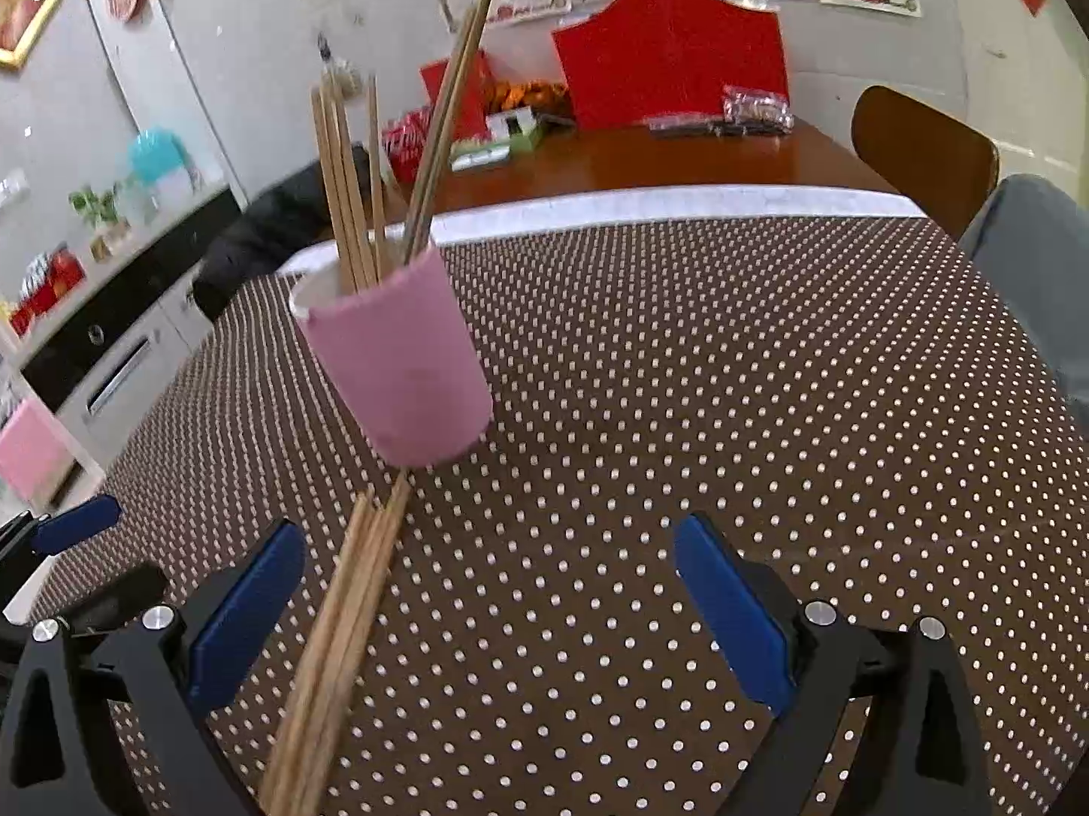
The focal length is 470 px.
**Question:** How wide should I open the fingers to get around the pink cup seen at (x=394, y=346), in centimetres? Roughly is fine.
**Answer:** 8 centimetres.

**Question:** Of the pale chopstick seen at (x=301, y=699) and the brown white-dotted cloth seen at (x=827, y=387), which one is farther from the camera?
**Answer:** The brown white-dotted cloth.

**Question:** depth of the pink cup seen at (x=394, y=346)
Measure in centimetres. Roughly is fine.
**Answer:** 21 centimetres.

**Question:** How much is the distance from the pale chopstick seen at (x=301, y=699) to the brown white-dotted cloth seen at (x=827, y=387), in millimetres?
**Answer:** 317 millimetres.

